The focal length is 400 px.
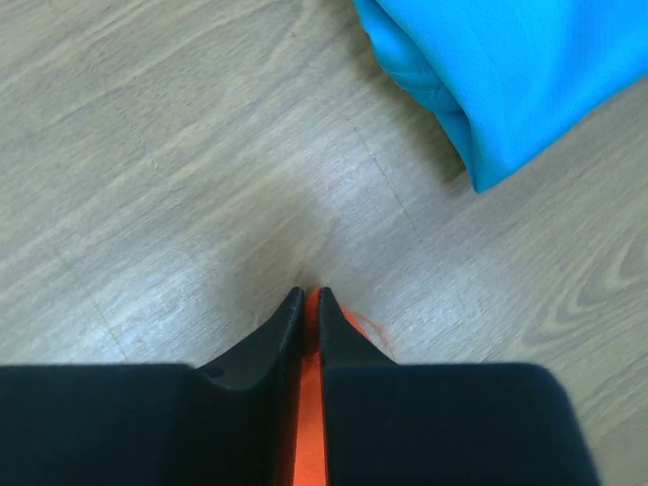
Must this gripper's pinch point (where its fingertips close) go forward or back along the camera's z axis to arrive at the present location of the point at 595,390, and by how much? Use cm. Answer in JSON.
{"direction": "forward", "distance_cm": 2.0}

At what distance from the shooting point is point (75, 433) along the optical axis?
0.03m

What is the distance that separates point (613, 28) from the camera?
0.13 meters

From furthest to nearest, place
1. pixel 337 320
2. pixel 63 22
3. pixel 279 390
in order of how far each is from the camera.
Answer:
pixel 63 22, pixel 337 320, pixel 279 390

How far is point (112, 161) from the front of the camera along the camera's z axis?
0.472 feet

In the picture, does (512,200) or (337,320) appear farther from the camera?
(512,200)

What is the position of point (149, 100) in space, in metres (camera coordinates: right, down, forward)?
(-0.065, -0.053, 0.144)

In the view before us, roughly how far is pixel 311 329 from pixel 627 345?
0.458 feet

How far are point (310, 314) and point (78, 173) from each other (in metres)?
0.10

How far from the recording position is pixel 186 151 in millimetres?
146

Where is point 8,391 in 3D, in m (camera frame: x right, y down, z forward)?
(-0.027, 0.012, 0.033)

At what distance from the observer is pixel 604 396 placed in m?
0.17

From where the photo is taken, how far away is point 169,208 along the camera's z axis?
0.15m

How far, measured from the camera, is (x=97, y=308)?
0.15m

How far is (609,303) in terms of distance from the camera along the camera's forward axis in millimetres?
167

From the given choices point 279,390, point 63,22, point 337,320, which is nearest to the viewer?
point 279,390

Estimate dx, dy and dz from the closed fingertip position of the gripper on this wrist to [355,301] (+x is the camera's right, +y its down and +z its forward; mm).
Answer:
(17, 2, 7)

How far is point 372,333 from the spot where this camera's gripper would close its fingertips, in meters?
0.03

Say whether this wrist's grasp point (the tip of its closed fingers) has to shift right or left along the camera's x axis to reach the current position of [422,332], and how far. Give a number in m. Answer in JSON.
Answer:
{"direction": "right", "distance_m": 0.045}

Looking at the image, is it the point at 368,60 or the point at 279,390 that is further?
the point at 368,60

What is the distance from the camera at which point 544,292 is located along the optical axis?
0.537 feet

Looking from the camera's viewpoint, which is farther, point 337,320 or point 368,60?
point 368,60

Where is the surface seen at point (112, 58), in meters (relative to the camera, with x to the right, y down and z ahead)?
(-0.077, -0.067, 0.142)

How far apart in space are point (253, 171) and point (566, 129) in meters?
0.11

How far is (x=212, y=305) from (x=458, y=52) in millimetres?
121

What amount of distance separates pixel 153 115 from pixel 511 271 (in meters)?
0.15

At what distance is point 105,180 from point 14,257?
0.04m
